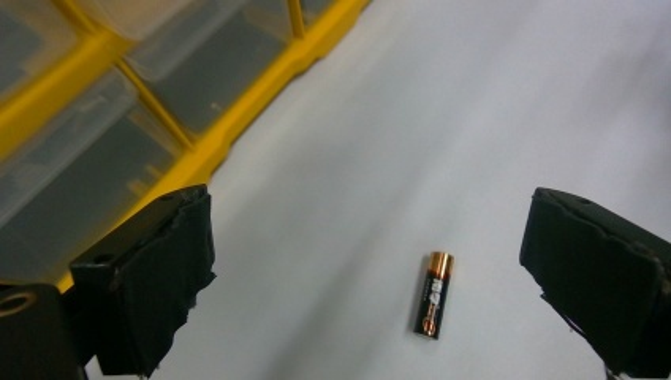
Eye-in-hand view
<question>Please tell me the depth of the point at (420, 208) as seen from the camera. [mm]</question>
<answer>232 millimetres</answer>
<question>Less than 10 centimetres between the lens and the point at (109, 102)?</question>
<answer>no</answer>
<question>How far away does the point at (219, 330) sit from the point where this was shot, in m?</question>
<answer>0.206 metres</answer>
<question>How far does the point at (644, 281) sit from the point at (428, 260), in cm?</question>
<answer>15.9 centimetres</answer>
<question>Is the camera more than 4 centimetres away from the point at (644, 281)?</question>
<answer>yes</answer>
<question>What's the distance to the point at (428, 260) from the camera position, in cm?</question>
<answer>21.7 centimetres</answer>
